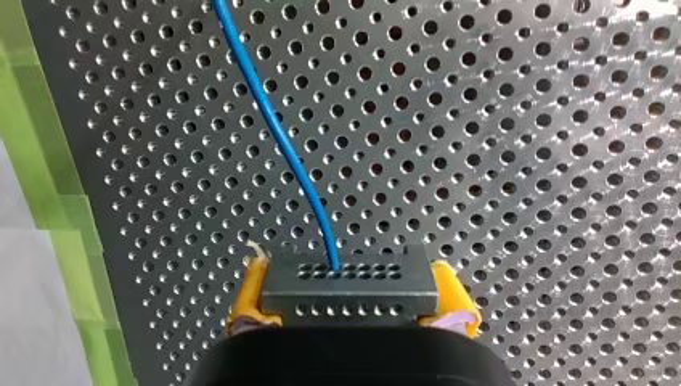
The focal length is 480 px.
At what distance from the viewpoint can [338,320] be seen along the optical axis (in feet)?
0.385

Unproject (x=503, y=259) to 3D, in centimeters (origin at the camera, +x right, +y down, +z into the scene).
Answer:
(10.6, 3.5, 31.8)

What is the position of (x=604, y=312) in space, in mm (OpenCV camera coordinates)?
(173, 70, 320)

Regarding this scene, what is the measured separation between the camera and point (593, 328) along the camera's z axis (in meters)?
0.326

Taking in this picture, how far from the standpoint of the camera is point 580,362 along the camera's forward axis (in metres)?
0.336

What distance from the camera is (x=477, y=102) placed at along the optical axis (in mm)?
286

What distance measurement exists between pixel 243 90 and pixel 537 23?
0.587 ft

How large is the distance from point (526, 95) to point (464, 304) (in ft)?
0.648

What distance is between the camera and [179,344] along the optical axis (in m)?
0.389

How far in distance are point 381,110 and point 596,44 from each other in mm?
123

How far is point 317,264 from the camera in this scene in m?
0.124

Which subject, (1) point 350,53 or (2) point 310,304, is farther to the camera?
(1) point 350,53

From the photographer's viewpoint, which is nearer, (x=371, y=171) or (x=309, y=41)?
(x=309, y=41)

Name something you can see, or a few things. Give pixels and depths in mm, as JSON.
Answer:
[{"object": "perforated table", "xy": [521, 161], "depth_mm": 294}, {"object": "green tape", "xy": [48, 200], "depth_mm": 360}]

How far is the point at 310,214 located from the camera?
33.3cm

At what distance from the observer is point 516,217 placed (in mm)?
308

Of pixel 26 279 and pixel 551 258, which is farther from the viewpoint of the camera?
pixel 26 279

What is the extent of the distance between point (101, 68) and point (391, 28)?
7.44 inches
